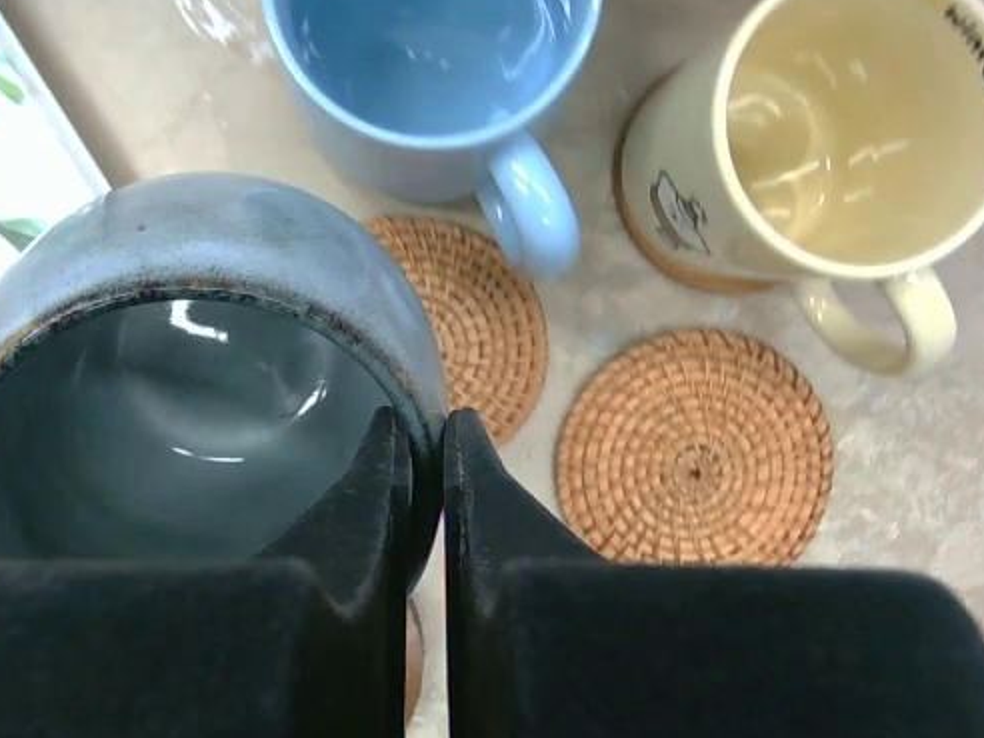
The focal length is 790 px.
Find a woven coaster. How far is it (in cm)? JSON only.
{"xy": [695, 441], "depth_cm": 30.1}
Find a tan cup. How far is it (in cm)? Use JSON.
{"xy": [833, 145], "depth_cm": 27.9}
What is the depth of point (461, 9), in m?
0.28
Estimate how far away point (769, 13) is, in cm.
19.5
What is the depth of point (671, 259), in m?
0.29
